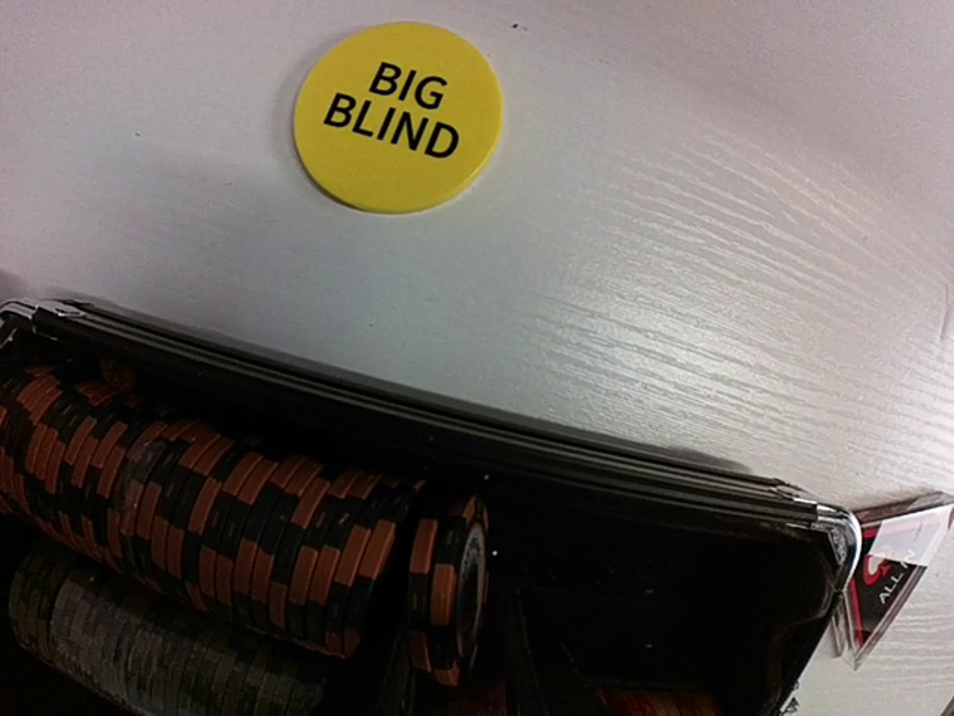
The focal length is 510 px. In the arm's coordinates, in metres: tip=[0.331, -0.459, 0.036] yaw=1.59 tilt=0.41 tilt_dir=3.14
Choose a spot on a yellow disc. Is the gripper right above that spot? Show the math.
Yellow disc: pixel (398, 111)
Spot straight below the gripper: (461, 612)
Gap right in the picture ≈ -0.015 m
Gap up in the picture ≈ 0.108 m
Picture right, in the arm's axes = (cos(yaw), sin(yaw)) = (cos(1.59), sin(1.59)) = (-0.019, 1.000)
Picture up, in the arm's axes = (-sin(yaw), cos(yaw)) = (-1.000, -0.019)
Move = gap right × picture right + gap up × picture up = -0.015 × (-0.019, 1.000) + 0.108 × (-1.000, -0.019) = (-0.108, -0.017) m
Goal = tip + move = (0.331, -0.459) + (-0.108, -0.017) = (0.223, -0.476) m
Distance to move = √((-0.108)² + (-0.017)²) = 0.109 m
Lined up (within 0.02 m)? 0.109 ≥ 0.02, so no
